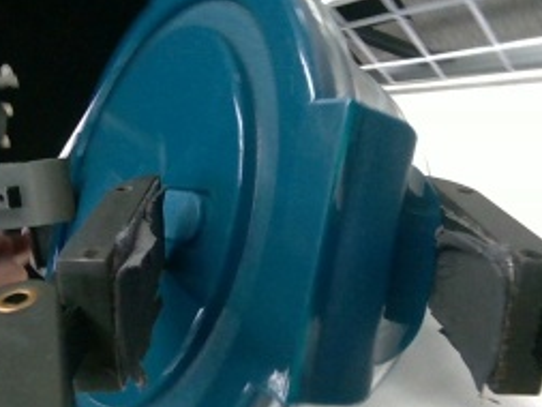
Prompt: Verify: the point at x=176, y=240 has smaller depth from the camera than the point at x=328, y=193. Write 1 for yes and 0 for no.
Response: 0

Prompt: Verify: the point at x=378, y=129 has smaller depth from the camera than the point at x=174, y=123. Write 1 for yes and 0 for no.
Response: 1

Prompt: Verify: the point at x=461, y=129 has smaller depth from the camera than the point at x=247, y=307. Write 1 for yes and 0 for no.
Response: 0

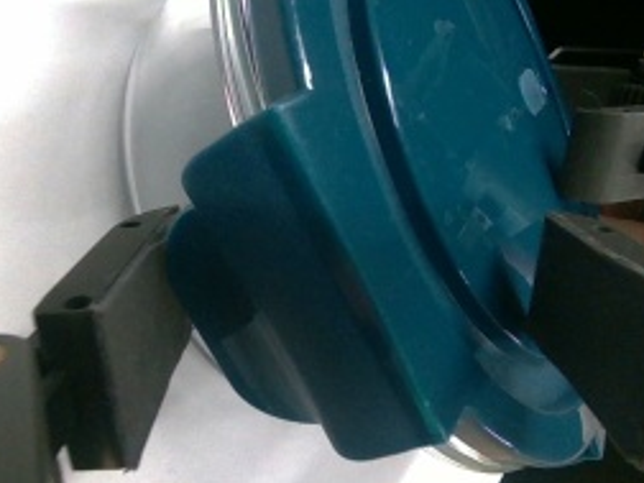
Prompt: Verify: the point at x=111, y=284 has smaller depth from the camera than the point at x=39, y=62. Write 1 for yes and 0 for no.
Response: 1

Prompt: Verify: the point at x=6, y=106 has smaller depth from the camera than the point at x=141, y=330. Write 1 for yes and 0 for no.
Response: 0

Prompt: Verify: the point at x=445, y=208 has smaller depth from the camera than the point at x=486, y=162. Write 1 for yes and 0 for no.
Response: 1

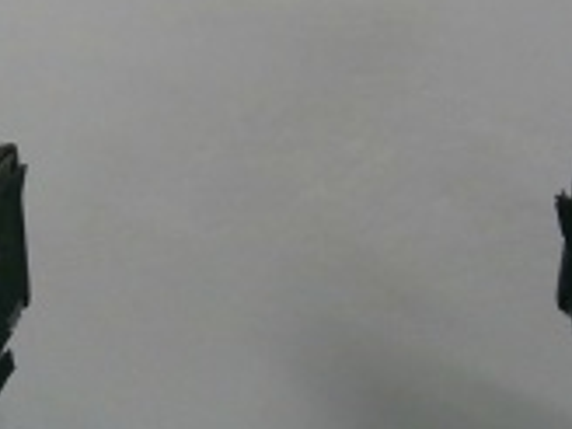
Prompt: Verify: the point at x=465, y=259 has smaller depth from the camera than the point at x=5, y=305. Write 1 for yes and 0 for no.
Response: 0

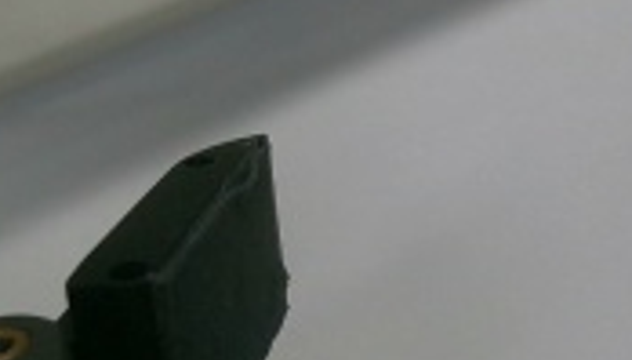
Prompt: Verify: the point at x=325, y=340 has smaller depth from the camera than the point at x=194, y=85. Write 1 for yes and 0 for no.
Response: 1

